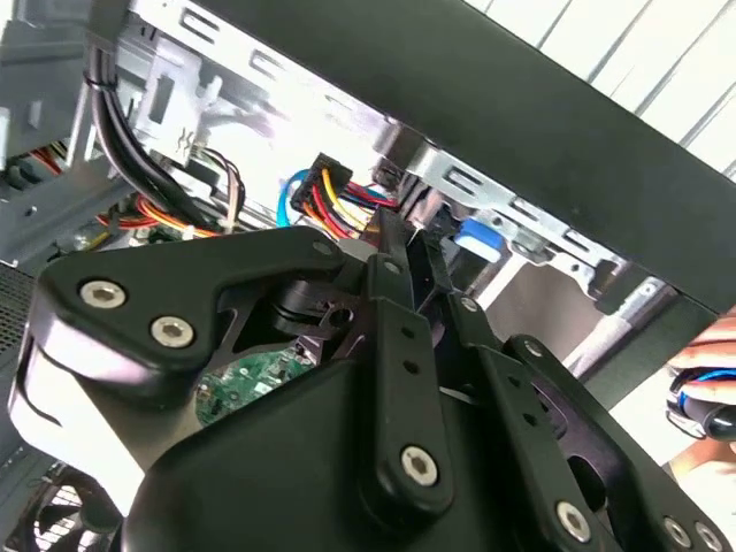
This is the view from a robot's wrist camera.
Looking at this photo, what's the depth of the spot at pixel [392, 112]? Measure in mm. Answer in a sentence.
Looking through the camera, the spot at pixel [392, 112] is about 133 mm away.
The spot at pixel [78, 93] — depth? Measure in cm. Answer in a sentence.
From the lens, the spot at pixel [78, 93] is about 27.4 cm away.
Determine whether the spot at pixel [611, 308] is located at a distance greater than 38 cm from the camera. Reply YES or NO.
NO
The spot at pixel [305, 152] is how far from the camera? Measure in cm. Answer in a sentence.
Seen from the camera, the spot at pixel [305, 152] lies at a depth of 31.7 cm.
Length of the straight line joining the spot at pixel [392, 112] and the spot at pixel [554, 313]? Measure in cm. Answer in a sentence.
The segment joining the spot at pixel [392, 112] and the spot at pixel [554, 313] has a length of 15.7 cm.
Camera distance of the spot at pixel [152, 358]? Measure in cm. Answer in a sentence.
Relative to the camera, the spot at pixel [152, 358] sits at a depth of 6.4 cm.
